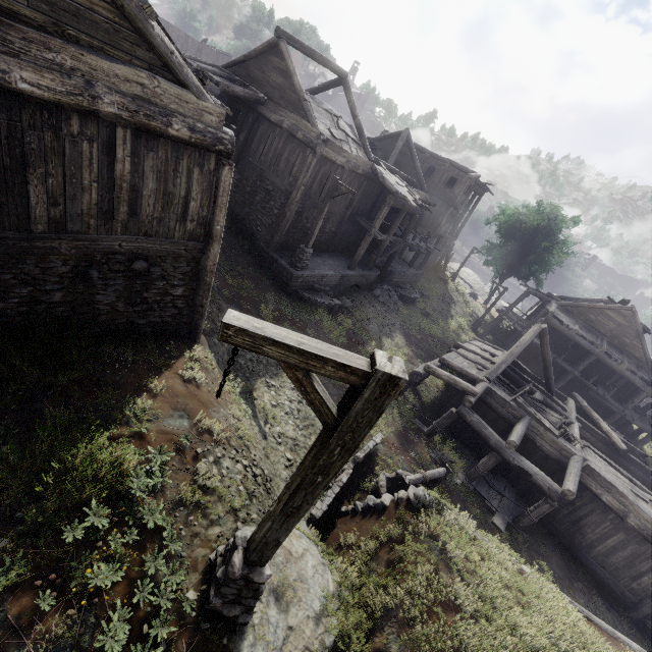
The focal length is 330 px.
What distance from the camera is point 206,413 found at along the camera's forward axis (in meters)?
7.62

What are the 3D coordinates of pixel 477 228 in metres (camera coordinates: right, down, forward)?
(35.94, -23.11, 77.44)

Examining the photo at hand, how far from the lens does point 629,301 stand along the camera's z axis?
1065 inches

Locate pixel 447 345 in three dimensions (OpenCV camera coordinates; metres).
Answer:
(9.29, 1.52, 24.88)

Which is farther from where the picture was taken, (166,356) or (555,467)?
(555,467)

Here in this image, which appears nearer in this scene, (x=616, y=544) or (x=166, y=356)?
(x=166, y=356)

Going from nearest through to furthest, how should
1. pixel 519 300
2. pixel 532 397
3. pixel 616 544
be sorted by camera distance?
pixel 616 544 < pixel 532 397 < pixel 519 300

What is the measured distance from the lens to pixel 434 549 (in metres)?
6.71

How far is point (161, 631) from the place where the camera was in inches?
163

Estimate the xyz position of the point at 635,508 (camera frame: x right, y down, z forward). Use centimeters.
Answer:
(1194, 706, 1259)

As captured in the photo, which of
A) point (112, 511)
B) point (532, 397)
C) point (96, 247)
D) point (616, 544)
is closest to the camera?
point (112, 511)

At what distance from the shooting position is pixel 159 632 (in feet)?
13.5

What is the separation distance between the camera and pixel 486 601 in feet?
19.9

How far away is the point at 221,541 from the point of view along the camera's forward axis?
17.8ft

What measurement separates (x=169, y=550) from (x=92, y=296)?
524 cm

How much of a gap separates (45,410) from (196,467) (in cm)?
273

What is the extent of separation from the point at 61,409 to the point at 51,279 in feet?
8.09

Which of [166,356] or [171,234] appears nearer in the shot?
[171,234]

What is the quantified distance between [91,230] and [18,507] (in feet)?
15.3

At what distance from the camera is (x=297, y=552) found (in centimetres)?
600

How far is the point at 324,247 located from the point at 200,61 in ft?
39.3

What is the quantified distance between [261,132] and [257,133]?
0.28 metres

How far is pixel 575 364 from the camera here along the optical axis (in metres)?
28.1
